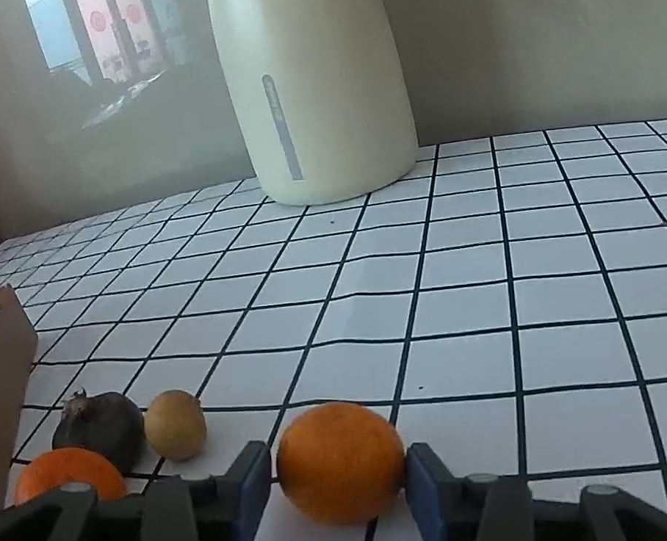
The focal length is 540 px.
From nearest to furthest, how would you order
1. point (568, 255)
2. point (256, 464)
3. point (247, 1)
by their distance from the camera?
point (256, 464) → point (568, 255) → point (247, 1)

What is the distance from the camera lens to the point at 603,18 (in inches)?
15.86

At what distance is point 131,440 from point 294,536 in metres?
0.080

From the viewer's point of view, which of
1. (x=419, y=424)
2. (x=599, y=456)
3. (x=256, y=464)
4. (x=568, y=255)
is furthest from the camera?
(x=568, y=255)

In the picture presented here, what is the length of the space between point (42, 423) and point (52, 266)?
10.51 inches

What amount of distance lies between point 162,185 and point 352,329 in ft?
1.337

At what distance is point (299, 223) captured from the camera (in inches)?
15.36

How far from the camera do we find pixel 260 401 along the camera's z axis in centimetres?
22.6

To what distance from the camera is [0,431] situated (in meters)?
0.231

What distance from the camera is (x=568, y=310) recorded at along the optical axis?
0.738 ft

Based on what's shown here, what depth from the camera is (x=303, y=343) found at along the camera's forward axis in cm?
25.7

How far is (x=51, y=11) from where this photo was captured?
51.0 centimetres

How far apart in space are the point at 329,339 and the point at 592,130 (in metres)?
0.315

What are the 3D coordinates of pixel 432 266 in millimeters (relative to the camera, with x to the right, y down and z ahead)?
(53, -2, 288)

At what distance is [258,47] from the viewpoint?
358 millimetres

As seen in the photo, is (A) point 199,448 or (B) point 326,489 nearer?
(B) point 326,489

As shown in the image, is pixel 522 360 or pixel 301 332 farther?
pixel 301 332

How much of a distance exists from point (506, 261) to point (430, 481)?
0.621 feet

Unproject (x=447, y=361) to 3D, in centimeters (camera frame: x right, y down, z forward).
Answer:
(4.7, 3.7, 21.8)

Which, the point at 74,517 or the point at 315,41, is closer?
the point at 74,517

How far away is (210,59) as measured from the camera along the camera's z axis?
508mm

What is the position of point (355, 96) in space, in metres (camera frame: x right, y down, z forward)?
(0.015, -0.123, 0.372)

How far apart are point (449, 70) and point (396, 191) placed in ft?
0.495
